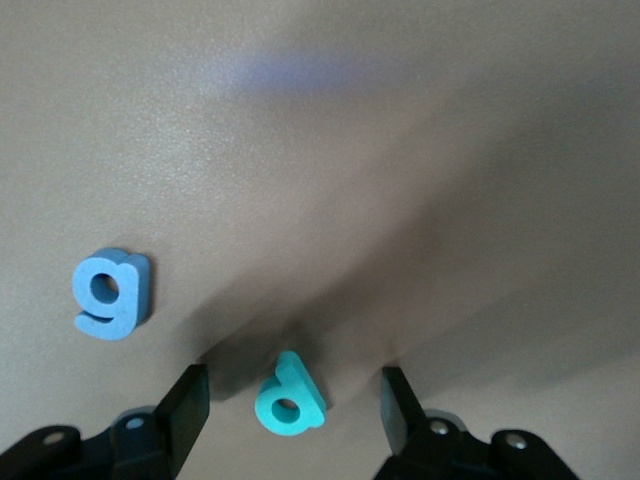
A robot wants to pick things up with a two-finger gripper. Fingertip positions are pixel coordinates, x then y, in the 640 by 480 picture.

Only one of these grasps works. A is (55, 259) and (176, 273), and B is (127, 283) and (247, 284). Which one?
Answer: A

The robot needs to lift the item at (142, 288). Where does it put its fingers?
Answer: [[54, 280], [178, 304]]

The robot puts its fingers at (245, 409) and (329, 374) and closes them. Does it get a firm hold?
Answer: Yes

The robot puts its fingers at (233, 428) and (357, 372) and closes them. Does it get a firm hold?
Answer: Yes

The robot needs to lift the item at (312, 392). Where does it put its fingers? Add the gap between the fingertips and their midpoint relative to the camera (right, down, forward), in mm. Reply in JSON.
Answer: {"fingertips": [[232, 380], [354, 406]], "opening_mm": 49, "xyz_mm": [-11, 60, 151]}

